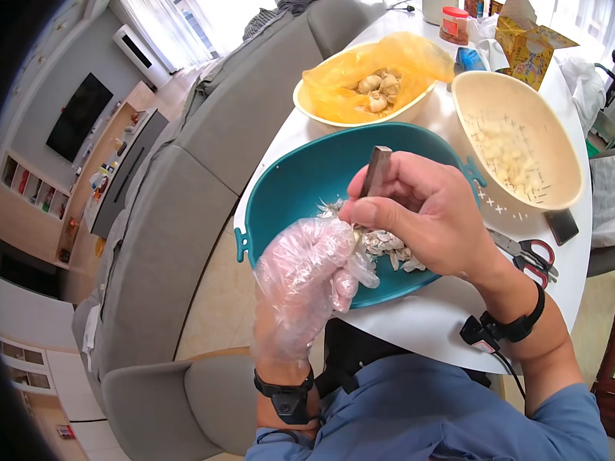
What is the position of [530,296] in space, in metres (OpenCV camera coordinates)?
(0.226, 0.069, 0.156)

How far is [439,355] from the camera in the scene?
0.927 ft

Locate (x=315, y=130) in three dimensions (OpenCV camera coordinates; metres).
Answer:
(0.012, -0.222, 0.495)

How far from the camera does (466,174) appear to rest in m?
0.249

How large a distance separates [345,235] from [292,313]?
0.077 meters

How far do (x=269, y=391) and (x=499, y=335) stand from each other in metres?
0.291

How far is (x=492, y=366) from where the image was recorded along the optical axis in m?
0.238

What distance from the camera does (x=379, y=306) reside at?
0.340 meters

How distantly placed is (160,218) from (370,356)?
3.429ft

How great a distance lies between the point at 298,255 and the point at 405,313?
0.219 m

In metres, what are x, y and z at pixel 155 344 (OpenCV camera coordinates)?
(-0.955, 0.667, 1.102)

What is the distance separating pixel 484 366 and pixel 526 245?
21.7cm

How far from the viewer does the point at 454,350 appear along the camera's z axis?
0.904 feet

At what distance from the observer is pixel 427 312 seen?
0.306 m

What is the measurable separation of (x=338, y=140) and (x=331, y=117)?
0.061 m

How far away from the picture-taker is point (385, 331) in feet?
1.058

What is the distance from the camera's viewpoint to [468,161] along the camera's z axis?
0.256 metres

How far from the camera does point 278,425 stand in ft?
0.849
